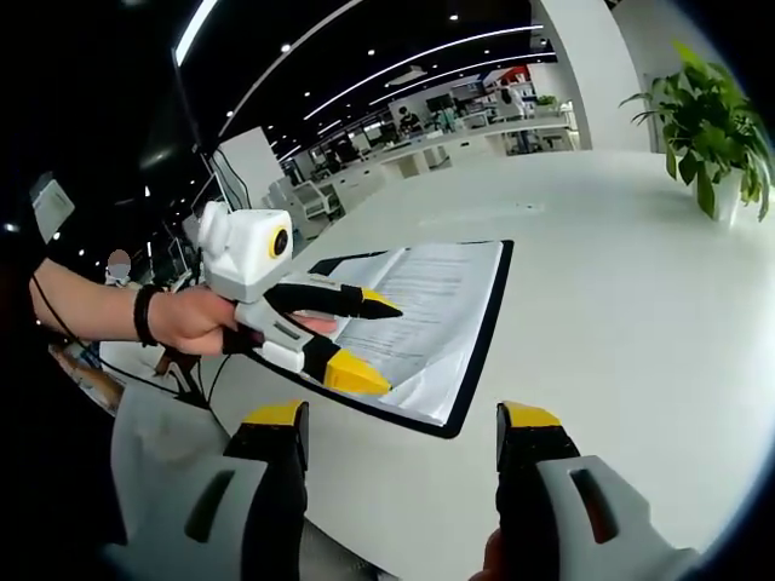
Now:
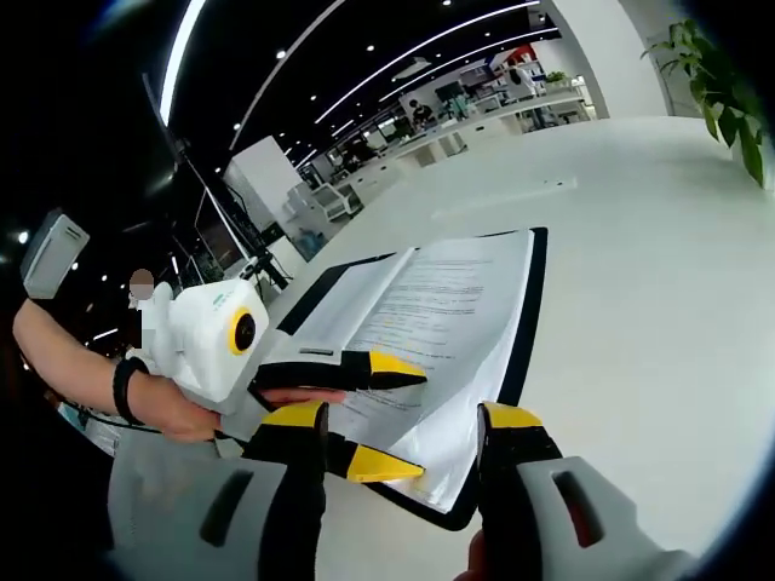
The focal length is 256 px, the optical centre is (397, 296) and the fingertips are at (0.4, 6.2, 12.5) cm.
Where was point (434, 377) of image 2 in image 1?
[421, 335]
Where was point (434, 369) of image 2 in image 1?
[422, 330]
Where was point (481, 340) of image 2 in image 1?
[459, 316]
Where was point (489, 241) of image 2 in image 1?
[466, 247]
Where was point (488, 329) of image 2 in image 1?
[464, 310]
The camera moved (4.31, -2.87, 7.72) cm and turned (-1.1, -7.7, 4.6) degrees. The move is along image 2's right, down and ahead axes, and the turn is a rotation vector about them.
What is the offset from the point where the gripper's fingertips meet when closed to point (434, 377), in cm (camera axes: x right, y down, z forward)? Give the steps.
In image 1: (421, 335)
Lens distortion: small
With the camera's turn undone = (421, 335) rotated by (1.1, 7.7, -4.6) degrees = (459, 327)
Parallax in y = 327 - 377 = -50 px
Pixels from centre = 327 - 296 = 31 px
Depth = (focal length * move down - pixels from centre * move ahead) / parallax = (256 * (-2.87) - 31 * 7.72) / (-50) = (-734.72 - 239.32) / (-50) = -974.04 / (-50) = 19.5 cm
Right of the camera: about 2.9 cm
Down from the camera: about 6.4 cm
From the fingertips = (right, down, depth) - fingertips = (2.9, 6.4, 19.5) - (0.4, 6.2, 12.5) = (2.5, 0.2, 7.0) cm
Between the fingers? no
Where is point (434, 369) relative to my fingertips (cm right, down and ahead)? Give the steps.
In image 1: (422, 330)
Lens distortion: small
With the camera's turn undone = (422, 330) rotated by (1.1, 7.7, -4.6) degrees = (460, 322)
Parallax in y = 322 - 369 = -47 px
Pixels from centre = 322 - 296 = 26 px
Depth = (focal length * move down - pixels from centre * move ahead) / parallax = (256 * (-2.87) - 26 * 7.72) / (-47) = (-734.72 - 200.72) / (-47) = -935.44 / (-47) = 19.9 cm
Right of the camera: about 3.0 cm
Down from the camera: about 5.9 cm
From the fingertips = (right, down, depth) - fingertips = (3.0, 5.9, 19.9) - (0.4, 6.2, 12.5) = (2.6, -0.3, 7.4) cm
Between the fingers? no
